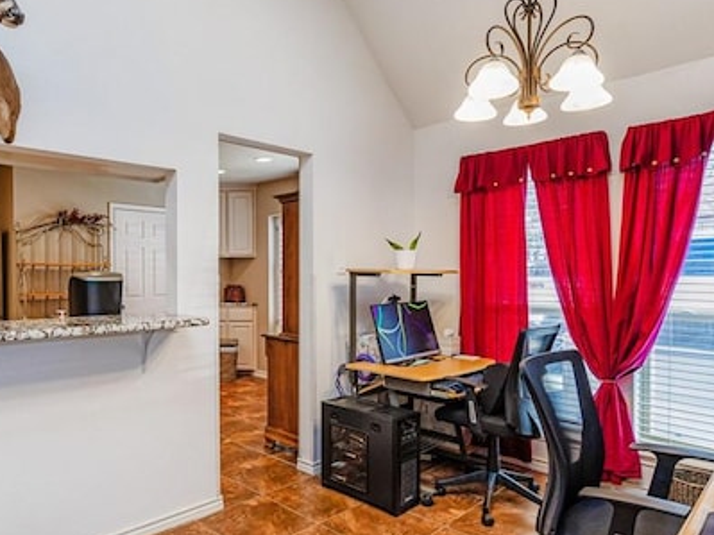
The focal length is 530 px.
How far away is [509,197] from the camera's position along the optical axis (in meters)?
4.01

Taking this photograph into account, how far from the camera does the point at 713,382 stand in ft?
11.0

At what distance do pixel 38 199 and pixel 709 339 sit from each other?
5.34 meters

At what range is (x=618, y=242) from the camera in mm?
3615

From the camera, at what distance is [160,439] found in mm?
2775

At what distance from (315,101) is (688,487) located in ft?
9.90

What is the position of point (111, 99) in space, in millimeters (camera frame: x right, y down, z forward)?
(-1231, -843, 2518)

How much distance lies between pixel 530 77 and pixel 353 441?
7.56 feet

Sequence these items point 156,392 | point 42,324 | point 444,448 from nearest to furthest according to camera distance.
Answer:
point 42,324 → point 156,392 → point 444,448

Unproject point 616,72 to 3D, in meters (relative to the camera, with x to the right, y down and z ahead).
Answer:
(1.59, -1.22, 3.57)

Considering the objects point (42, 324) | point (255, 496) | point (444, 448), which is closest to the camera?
point (42, 324)

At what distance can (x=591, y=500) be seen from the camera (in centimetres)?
211

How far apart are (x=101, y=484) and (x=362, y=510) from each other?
151 cm

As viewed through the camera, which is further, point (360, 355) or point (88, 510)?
point (360, 355)

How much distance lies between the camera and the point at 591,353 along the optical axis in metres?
3.64

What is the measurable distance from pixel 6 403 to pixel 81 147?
1.23 m

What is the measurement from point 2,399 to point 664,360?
3681 mm

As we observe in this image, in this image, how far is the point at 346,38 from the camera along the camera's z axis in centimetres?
392

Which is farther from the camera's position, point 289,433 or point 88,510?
point 289,433

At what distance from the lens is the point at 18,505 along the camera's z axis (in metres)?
2.23

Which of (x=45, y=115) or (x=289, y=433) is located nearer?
(x=45, y=115)

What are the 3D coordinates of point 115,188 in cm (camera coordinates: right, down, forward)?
(-254, -82, 527)

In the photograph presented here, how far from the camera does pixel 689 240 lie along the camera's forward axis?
3.35 metres
